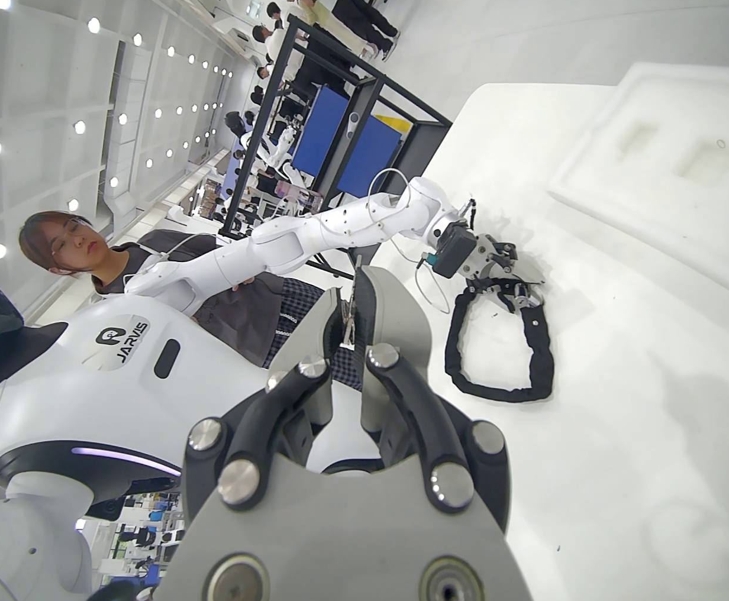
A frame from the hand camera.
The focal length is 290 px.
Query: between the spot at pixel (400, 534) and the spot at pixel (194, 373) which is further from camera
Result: The spot at pixel (194, 373) is further.
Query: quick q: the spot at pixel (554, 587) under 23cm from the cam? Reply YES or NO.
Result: NO.
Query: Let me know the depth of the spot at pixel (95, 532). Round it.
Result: Approximately 311cm.
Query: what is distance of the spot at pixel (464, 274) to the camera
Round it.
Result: It's roughly 49cm from the lens.
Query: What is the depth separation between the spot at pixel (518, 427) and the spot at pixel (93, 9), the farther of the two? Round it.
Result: I'd say 257cm.
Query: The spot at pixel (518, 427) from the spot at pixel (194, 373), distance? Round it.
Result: 49cm
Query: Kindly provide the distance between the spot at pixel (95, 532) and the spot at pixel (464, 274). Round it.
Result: About 519cm.
